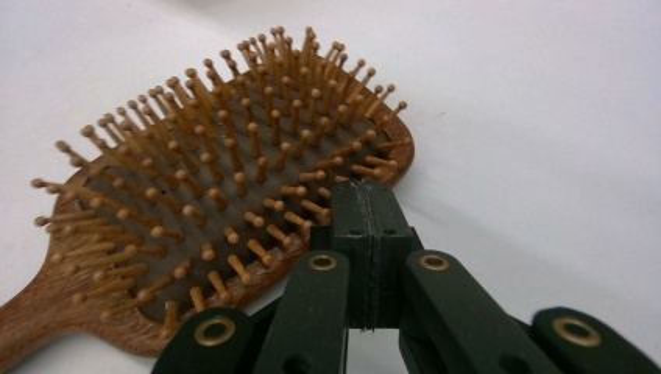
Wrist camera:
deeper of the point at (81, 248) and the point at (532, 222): The point at (532, 222)
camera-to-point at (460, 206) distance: 13.9 cm
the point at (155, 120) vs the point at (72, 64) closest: The point at (155, 120)
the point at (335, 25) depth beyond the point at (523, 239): 6.0 cm
